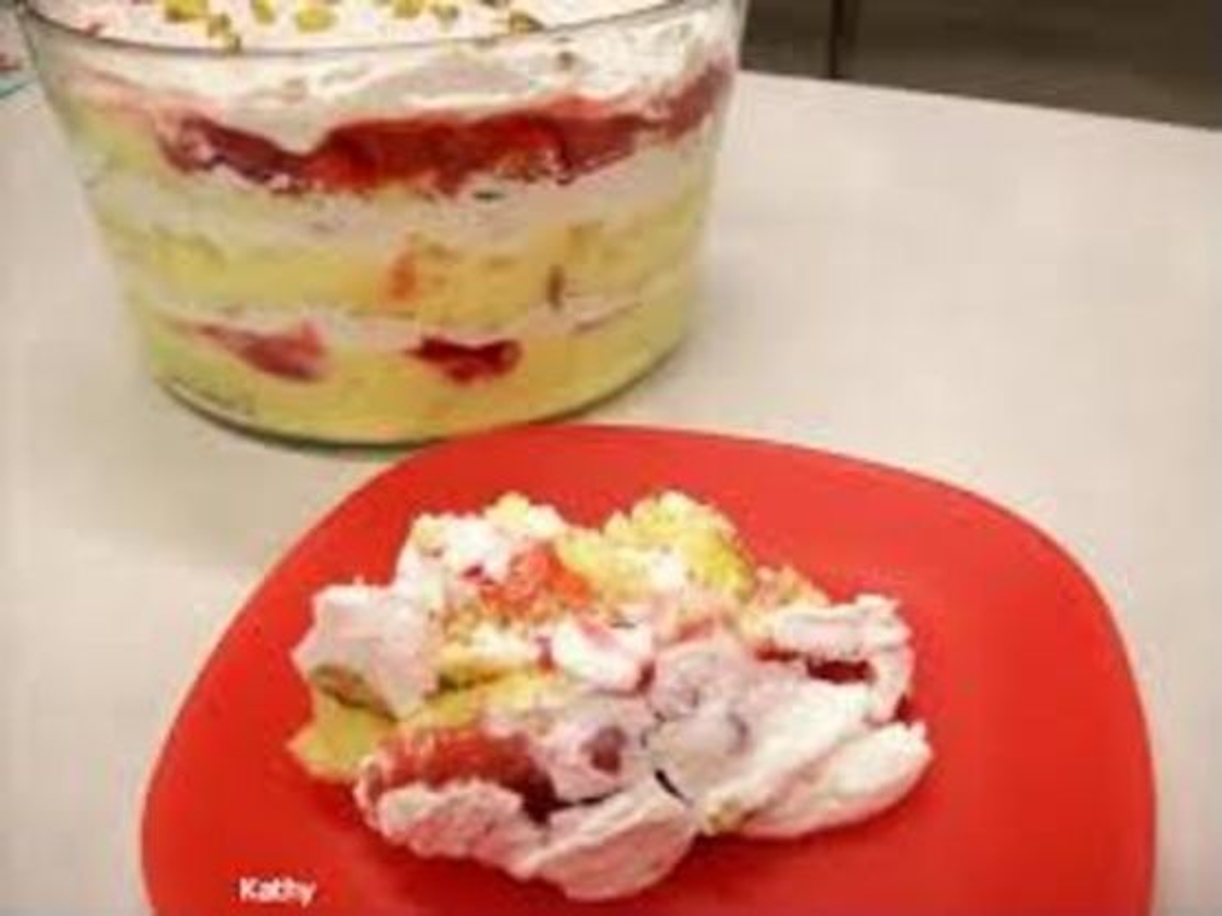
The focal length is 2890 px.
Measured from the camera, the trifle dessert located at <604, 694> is 60.9 cm away.
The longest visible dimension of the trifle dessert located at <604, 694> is 13.0 cm.
